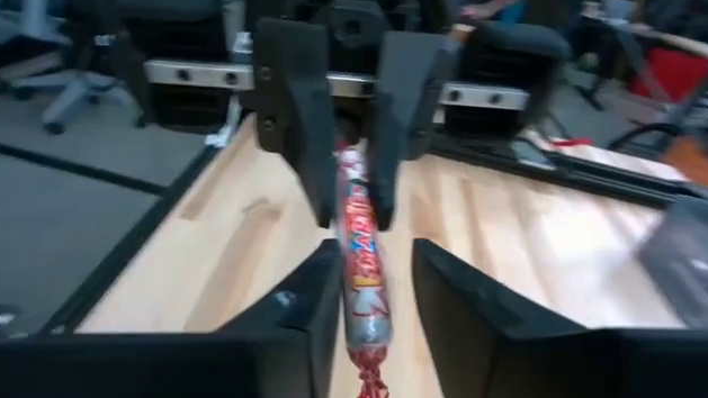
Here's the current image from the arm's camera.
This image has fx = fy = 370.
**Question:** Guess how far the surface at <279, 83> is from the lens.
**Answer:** 14.3 centimeters.

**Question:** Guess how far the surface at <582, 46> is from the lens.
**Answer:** 373.9 centimeters.

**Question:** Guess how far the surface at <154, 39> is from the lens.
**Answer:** 15.3 centimeters.

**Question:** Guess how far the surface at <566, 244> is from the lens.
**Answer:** 43.1 centimeters.

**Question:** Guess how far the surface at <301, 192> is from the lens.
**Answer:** 40.2 centimeters.

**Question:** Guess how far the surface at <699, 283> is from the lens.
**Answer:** 35.7 centimeters.

